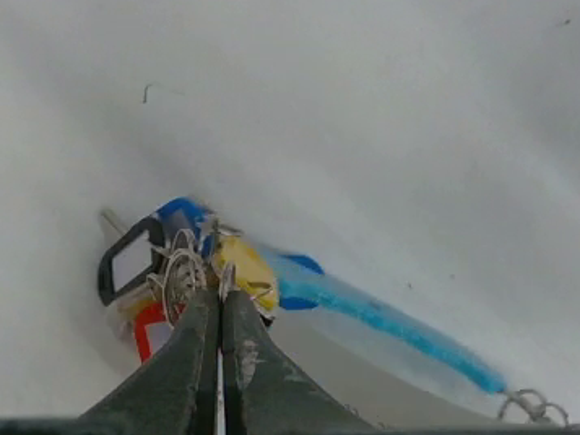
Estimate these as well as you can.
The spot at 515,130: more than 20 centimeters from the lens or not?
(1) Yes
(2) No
1
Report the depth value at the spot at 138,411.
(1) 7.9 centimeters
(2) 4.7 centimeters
1
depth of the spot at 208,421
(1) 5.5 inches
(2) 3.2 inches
2
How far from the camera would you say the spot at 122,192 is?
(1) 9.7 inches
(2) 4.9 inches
1
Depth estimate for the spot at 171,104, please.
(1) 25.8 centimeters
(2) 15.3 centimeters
1
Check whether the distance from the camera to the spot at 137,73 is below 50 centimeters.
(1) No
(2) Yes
2
